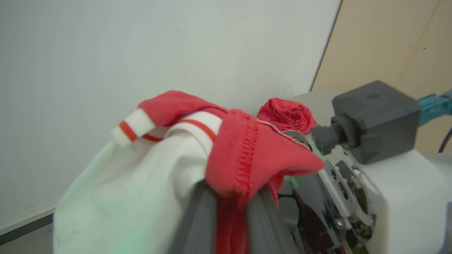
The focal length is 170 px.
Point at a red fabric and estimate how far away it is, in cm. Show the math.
Pixel: (284, 113)
Edges: (259, 110), (316, 122)
Span in pixels = √((316 - 259)² + (122 - 110)²) = 58 px
Actual span ≈ 18.7 cm
Depth = focal length · actual span / span in pixels = 170 · 18.7 / 58 = 54.8 cm
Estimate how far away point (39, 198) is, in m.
0.506
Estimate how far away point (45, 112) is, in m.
0.437
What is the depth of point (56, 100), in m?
0.443
